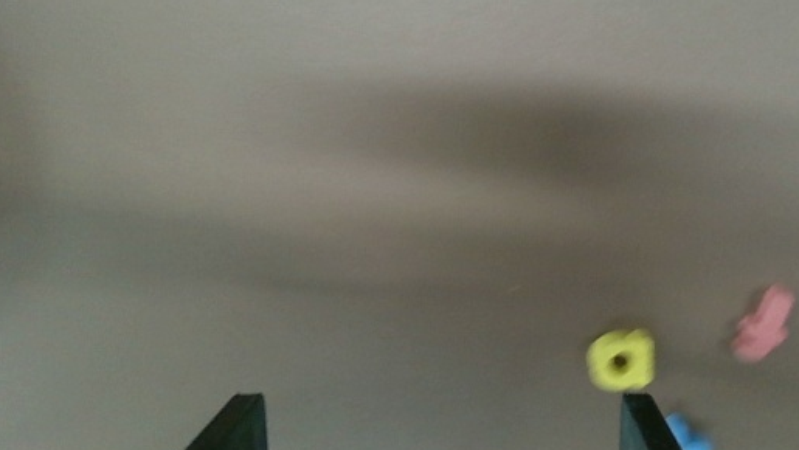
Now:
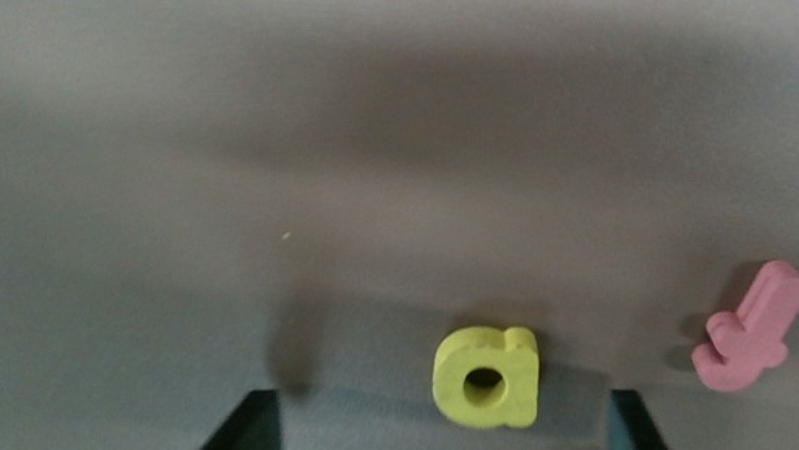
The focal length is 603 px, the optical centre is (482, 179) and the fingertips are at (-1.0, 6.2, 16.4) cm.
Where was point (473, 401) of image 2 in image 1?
[614, 373]
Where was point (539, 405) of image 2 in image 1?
[655, 371]
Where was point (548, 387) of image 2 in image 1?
[660, 360]
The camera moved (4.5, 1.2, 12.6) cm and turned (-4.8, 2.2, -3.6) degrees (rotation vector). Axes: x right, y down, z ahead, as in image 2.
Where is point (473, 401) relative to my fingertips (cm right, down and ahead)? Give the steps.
In image 1: (614, 373)
Lens distortion: small
Without the rotation = (614, 373) rotated by (4.8, -2.2, 3.6) degrees = (577, 324)
Parallax in x = 577 - 473 = 104 px
Pixels from centre = 577 - 482 = 95 px
Depth = (focal length * move right - pixels from centre * move ahead) / parallax = (603 * 4.5 - 95 * 12.6) / 104 = (2713.5 - 1197) / 104 = 1516.5 / 104 = 14.6 cm
Right of the camera = (x - centre x) * depth / focal length = (473 - 482) * 14.6 / 603 = -0.2 cm
Down from the camera = (y - centre y) * depth / focal length = (401 - 179) * 14.6 / 603 = 5.4 cm
From the fingertips = (right, down, depth) - fingertips = (-0.2, 5.4, 14.6) - (-1.0, 6.2, 16.4) = (0.8, -0.8, -1.8) cm
Is that point where the fingertips would close? maybe
